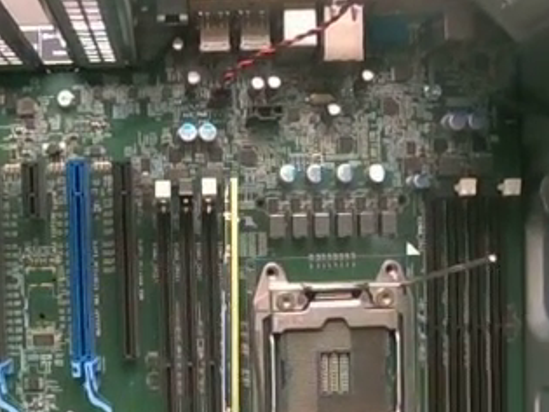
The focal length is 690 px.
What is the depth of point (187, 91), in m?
0.32
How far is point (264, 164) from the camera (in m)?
0.32
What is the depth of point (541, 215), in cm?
31.5
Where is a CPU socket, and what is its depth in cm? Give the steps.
Pixel: (332, 362)
Opposite edges: (254, 372), (414, 367)
Size in the image = sqrt((414 - 254)^2 + (372 - 367)^2) = 160 px
Actual size: about 7.6 cm
Distance from the camera = focal length * actual size / size in the image = 690 * 7.6 / 160 = 32.8 cm
